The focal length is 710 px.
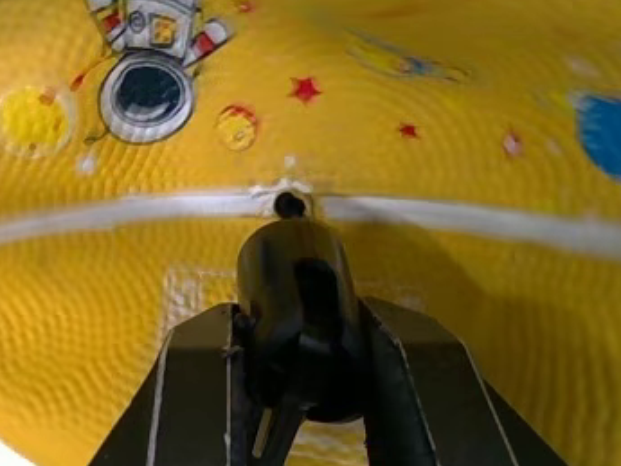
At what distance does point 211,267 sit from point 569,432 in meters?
0.060

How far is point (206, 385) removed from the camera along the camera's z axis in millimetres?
74

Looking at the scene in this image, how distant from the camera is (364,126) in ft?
0.359

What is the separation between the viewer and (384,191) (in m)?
0.111

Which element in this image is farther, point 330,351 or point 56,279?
point 56,279

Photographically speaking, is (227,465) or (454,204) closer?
(227,465)

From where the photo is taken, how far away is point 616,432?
3.55 inches

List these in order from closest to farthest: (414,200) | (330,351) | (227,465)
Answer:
(227,465), (330,351), (414,200)

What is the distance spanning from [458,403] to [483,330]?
3.3 cm

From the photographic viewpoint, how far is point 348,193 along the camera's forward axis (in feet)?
0.373

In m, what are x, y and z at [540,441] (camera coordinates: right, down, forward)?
(0.022, 0.020, 0.070)

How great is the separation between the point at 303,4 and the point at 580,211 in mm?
46

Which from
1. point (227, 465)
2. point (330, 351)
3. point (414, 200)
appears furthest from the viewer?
point (414, 200)

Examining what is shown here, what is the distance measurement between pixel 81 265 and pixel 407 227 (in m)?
0.055

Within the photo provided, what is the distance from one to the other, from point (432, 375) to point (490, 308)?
30 mm

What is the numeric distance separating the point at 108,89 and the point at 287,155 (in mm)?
30

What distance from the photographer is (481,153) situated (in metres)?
0.101

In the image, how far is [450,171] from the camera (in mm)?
105

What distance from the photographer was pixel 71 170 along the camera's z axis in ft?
0.374

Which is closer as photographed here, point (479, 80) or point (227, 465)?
point (227, 465)

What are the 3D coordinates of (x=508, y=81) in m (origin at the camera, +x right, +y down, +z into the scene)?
(0.025, -0.019, 0.094)

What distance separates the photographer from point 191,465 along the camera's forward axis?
64 mm

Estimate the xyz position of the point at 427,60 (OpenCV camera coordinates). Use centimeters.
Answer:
(1.5, -2.3, 9.9)
